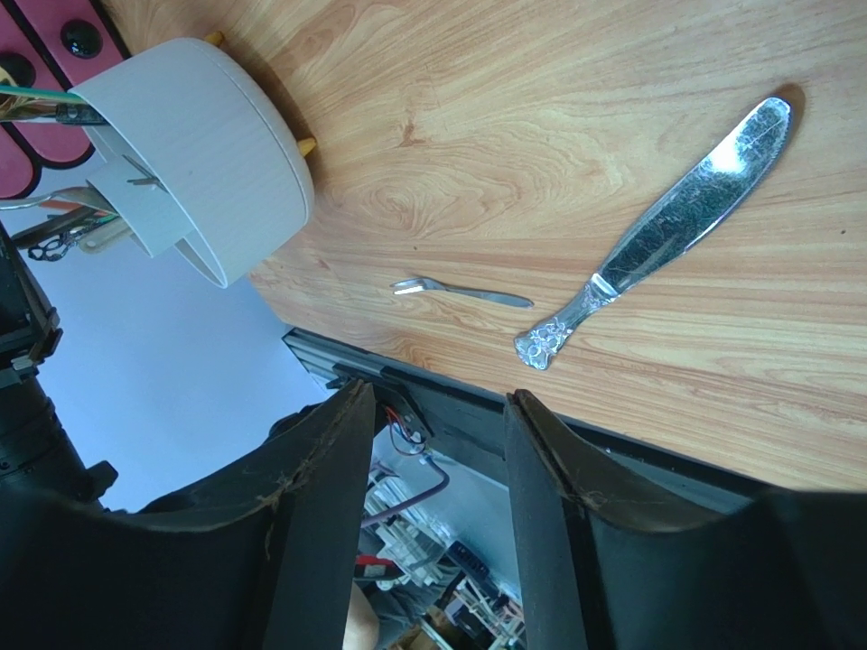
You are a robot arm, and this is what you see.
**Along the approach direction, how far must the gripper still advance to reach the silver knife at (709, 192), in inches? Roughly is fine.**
Roughly 3 inches.

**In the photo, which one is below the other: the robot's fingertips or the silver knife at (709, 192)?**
The robot's fingertips appear below the silver knife at (709, 192) in the photo.

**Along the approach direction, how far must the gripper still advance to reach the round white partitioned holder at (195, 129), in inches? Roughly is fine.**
Roughly 8 inches.

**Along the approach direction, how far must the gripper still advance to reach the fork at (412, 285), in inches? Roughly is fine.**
Roughly 8 inches.

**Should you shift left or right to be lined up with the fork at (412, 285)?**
Pretty sure it's left.

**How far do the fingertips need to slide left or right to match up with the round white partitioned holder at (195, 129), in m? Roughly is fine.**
0.14 meters left.

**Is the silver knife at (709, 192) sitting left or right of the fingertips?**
Right, no doubt.

